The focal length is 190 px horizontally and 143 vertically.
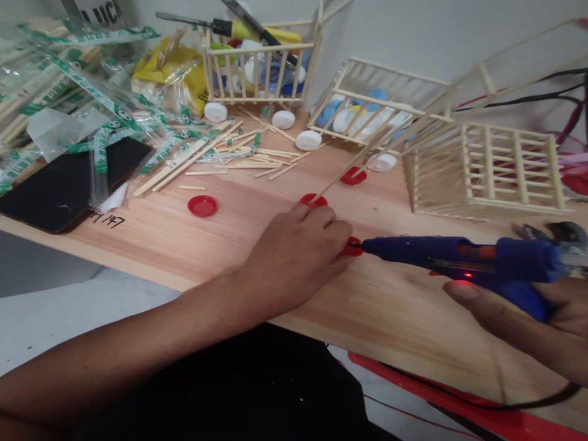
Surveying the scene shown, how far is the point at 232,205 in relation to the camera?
22.1 cm

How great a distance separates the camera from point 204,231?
195 millimetres

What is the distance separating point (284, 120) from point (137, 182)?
226 mm

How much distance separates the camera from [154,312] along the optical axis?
143 mm

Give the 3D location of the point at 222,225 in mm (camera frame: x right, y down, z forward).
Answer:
(-81, 7, 206)

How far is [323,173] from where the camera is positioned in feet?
0.939

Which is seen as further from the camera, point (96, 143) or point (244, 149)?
point (244, 149)

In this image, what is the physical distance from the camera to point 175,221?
19.0 centimetres

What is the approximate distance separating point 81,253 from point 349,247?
0.905 ft

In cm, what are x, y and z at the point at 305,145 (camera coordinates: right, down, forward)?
(1.3, -13.2, 27.0)

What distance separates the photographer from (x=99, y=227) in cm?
16.1

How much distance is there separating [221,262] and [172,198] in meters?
0.114

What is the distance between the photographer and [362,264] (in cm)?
24.9

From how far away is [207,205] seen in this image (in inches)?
7.91

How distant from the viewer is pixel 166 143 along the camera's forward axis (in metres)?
0.202

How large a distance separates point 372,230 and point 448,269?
10.5cm

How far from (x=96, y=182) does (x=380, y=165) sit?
0.345 m

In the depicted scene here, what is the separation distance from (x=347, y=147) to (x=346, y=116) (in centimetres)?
6.7

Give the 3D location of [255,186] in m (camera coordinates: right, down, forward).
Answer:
(-0.050, -0.056, 0.241)
